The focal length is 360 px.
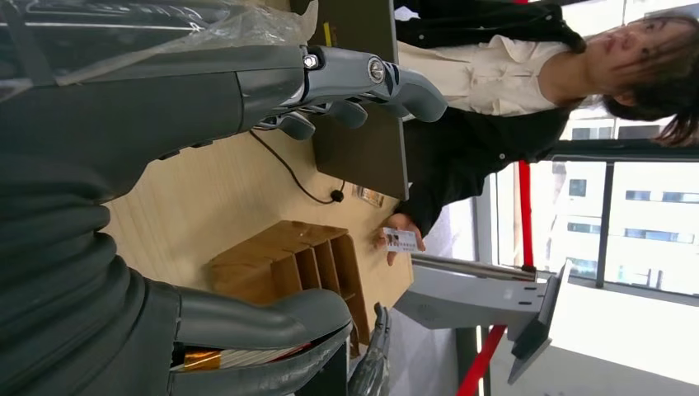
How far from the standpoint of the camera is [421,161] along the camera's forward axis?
83.5 cm

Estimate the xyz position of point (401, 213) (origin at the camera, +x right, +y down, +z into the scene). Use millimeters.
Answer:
(108, 26, 774)

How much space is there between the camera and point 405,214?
77.0 cm

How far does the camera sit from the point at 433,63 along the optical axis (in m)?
0.764

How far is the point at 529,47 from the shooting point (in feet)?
2.269

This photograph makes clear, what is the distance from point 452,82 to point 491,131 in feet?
0.446

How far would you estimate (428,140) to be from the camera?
830 mm

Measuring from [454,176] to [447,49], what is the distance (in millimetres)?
276

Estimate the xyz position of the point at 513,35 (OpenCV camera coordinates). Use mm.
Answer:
(322, -329, 700)

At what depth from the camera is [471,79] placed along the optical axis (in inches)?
29.09

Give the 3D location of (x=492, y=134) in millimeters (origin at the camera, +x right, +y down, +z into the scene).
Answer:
(302, -145, 763)

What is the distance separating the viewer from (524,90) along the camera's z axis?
705 millimetres

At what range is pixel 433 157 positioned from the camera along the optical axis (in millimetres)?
826

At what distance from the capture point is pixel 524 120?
2.406 ft
